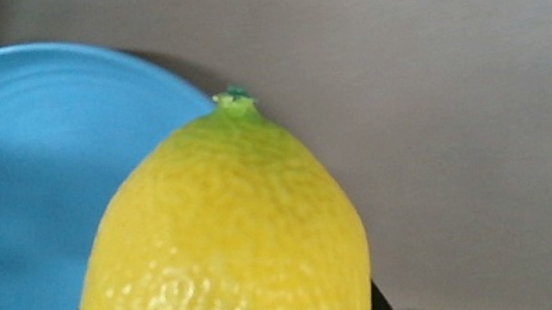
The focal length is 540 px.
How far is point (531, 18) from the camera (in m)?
0.23
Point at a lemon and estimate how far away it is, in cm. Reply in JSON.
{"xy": [229, 258], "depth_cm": 9.6}
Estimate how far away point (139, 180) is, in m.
0.12
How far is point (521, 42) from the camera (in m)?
0.23
